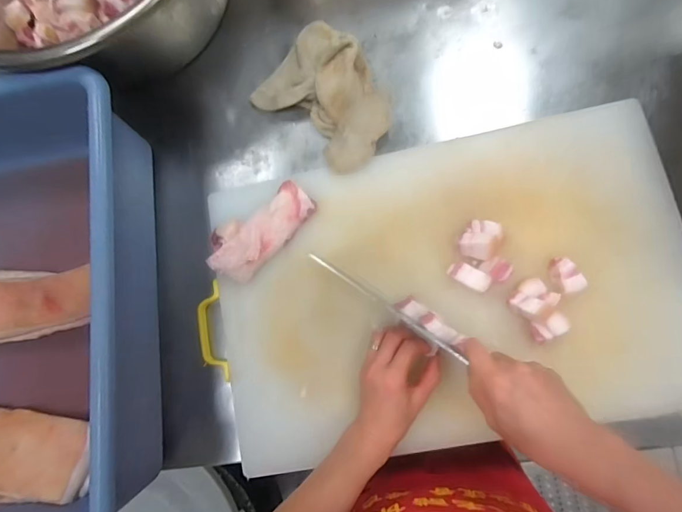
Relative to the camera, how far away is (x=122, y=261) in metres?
0.405

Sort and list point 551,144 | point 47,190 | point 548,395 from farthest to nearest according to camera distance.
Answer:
point 47,190 > point 551,144 > point 548,395

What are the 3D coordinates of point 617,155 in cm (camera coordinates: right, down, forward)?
(31.8, -11.6, 43.6)

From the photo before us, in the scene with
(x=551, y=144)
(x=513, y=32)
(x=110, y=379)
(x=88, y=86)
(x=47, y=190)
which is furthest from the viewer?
(x=47, y=190)

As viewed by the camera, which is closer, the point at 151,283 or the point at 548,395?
the point at 548,395

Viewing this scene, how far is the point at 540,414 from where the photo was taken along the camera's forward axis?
0.299 metres

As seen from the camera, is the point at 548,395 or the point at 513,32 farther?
the point at 513,32

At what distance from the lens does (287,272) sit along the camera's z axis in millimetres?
480

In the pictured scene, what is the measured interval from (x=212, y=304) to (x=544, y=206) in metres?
0.428

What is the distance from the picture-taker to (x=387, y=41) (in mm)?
531

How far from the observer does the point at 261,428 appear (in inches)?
18.05

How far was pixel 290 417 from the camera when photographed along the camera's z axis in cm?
45.4

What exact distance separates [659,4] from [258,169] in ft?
1.818

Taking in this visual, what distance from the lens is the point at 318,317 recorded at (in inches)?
18.48

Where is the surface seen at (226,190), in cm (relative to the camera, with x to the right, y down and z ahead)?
(-15.4, -8.9, 52.5)

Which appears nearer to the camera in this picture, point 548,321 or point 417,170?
point 548,321

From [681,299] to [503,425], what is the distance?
11.27 inches

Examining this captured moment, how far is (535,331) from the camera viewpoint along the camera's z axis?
0.417m

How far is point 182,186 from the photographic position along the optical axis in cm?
54.9

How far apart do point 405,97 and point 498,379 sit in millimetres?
370

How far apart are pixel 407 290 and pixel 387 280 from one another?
0.088ft

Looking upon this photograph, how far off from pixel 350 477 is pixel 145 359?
0.256m

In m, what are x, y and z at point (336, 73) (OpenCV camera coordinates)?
(-0.005, -0.233, 0.492)
